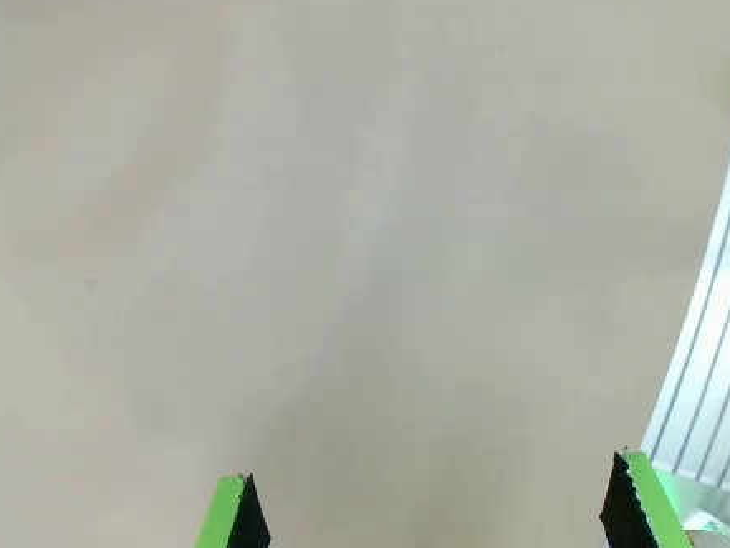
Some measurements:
| camera depth of the spot at pixel x=427, y=5 | 13.4 in |
| distance camera to the spot at pixel x=416, y=285 | 13.1 in |
| depth of the spot at pixel x=368, y=320 | 13.1 in |
| lens-to-spot at pixel x=19, y=48 distance | 12.9 in |
